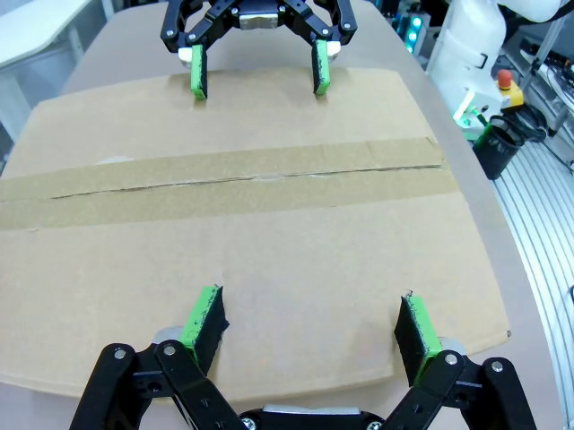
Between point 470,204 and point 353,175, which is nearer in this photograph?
point 353,175

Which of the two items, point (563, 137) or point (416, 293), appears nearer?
point (416, 293)

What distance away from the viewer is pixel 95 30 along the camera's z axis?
3.269 ft

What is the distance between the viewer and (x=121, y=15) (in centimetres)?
55.8

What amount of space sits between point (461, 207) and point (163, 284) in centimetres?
18.6

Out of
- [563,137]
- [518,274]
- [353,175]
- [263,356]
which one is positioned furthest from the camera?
[563,137]

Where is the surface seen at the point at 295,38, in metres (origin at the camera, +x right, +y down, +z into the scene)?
(0.014, -0.304, 0.487)

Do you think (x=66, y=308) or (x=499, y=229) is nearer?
(x=66, y=308)

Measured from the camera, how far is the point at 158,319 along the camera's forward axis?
0.15m

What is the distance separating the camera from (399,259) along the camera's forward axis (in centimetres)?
17.3

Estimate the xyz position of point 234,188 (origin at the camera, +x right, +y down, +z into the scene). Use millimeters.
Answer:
(-31, -19, 193)

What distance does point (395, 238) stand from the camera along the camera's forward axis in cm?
17.9

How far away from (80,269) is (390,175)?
0.20 m

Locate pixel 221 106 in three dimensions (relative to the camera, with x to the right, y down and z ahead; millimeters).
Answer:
(-49, -85, 231)

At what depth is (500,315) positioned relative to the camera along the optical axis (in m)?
0.15

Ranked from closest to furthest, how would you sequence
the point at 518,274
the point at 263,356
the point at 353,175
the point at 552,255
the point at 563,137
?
the point at 263,356, the point at 353,175, the point at 518,274, the point at 552,255, the point at 563,137

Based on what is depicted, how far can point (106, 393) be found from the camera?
2.78 inches

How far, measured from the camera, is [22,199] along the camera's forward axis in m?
0.18

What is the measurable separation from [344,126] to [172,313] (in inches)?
6.56

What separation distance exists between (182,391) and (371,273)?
11.9 cm

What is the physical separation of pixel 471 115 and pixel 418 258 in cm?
53.4

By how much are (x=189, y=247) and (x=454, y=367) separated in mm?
140

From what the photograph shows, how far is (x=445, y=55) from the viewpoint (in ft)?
1.69
